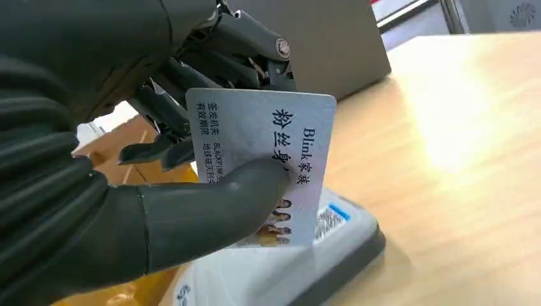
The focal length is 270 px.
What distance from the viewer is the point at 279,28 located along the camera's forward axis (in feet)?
1.32

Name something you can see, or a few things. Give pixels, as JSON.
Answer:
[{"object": "white printed card", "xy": [255, 131]}]

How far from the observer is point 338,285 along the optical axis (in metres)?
0.14

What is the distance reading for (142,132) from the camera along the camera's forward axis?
0.32 meters

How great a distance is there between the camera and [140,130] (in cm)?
31.4
